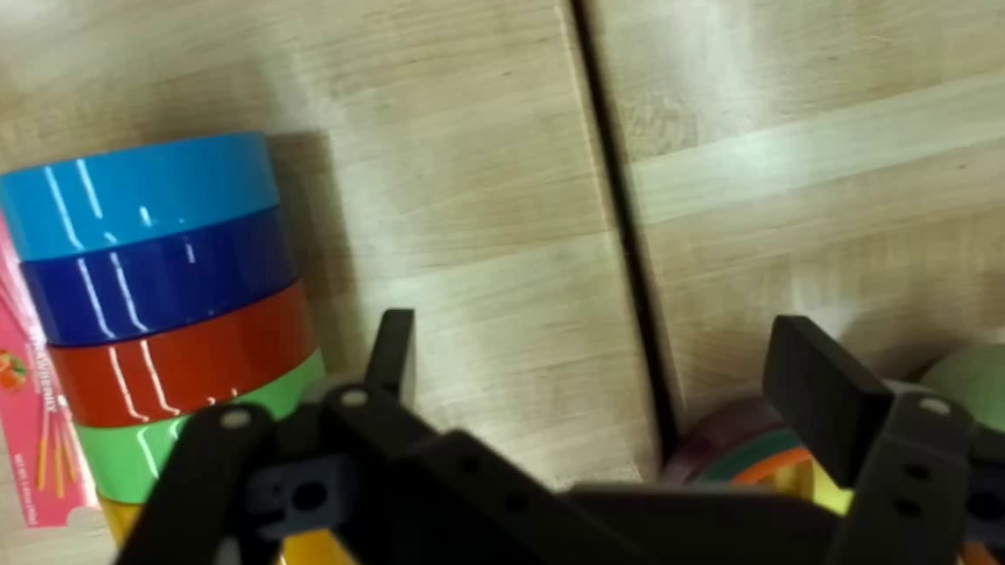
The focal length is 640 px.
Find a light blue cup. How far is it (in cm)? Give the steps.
Pixel: (95, 202)
Edge pixels: (126, 149), (145, 239)
Size in the image = sqrt((145 - 126)**2 + (239 - 149)**2) = 92 px
True size ~ 2.6 cm
Distance from the camera = focal length * true size / size in the image = 640 * 2.6 / 92 = 18.1 cm
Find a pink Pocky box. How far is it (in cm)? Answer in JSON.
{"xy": [44, 450], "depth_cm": 27.8}
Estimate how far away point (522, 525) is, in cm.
7.9
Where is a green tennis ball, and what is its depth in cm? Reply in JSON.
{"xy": [986, 378], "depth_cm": 23.9}
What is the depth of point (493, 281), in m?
0.28
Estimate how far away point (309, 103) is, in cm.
27.3
